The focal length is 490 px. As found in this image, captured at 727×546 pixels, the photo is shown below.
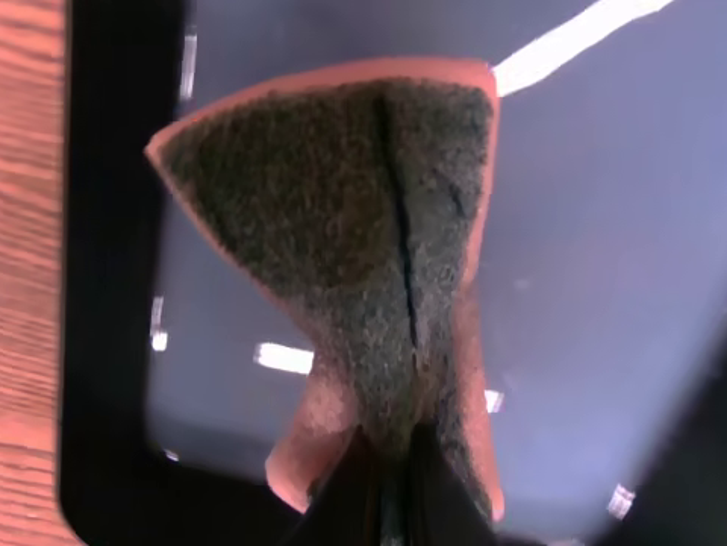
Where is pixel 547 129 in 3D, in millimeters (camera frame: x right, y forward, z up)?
(48, 126, 38)

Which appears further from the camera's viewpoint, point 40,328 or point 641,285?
point 40,328

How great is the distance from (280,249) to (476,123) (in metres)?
0.037

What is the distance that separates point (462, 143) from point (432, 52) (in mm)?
56

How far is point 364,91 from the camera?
0.074 m

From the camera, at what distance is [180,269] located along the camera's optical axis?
0.496 feet

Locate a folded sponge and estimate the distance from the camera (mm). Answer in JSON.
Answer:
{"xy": [359, 228], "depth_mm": 80}

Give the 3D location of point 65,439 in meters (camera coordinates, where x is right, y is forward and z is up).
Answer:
(-0.078, 0.133, -0.044)

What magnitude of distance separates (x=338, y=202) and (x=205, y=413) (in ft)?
0.396

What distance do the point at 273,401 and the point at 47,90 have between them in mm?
112

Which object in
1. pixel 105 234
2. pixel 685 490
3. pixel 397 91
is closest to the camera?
pixel 397 91

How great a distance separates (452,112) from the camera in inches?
2.95

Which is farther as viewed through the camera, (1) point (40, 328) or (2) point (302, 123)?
(1) point (40, 328)

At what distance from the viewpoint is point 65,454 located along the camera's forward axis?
134 mm

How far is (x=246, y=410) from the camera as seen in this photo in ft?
0.557

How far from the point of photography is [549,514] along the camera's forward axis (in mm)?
177

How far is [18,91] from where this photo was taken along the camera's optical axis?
14.0 centimetres

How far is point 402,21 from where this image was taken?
0.120 meters
